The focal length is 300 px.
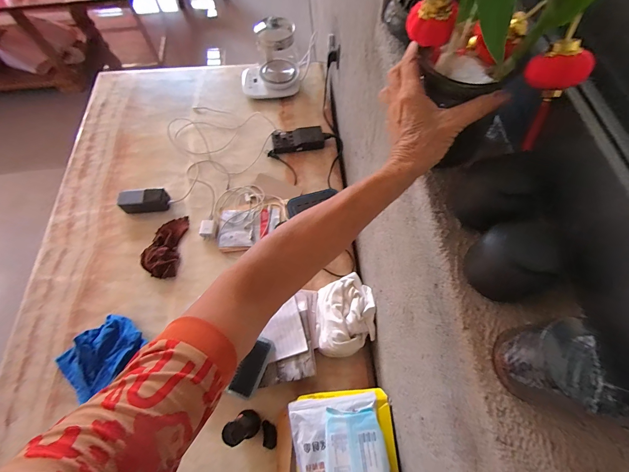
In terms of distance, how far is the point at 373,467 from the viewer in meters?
0.517

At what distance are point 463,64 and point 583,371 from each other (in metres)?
0.284

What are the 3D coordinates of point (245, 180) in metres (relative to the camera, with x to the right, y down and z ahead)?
(-0.214, -0.172, 0.940)

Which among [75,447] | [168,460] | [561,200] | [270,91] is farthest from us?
[270,91]

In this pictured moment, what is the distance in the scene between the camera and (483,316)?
0.981 feet

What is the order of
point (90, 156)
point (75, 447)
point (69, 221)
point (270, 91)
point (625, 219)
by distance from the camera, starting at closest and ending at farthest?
point (75, 447) → point (625, 219) → point (69, 221) → point (90, 156) → point (270, 91)

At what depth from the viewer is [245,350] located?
0.827 feet

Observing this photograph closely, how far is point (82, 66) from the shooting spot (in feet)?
6.307

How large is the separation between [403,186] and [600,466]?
279 millimetres

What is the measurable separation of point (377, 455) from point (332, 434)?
8.3 centimetres

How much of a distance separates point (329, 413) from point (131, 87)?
1269 millimetres

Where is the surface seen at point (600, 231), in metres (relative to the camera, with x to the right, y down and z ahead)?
(0.249, -0.004, 0.264)

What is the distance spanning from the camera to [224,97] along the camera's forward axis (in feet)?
3.713

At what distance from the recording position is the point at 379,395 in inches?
24.18

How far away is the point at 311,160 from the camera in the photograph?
97.3cm

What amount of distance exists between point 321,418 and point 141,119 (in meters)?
1.087

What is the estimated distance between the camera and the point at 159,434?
171 millimetres

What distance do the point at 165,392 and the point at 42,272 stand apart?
0.928m

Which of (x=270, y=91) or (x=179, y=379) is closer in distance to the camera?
(x=179, y=379)

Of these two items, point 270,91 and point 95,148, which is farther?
point 270,91

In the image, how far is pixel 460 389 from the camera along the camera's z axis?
31.4 cm

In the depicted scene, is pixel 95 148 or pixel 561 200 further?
pixel 95 148

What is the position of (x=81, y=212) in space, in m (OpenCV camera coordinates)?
(-0.685, -0.068, 0.890)
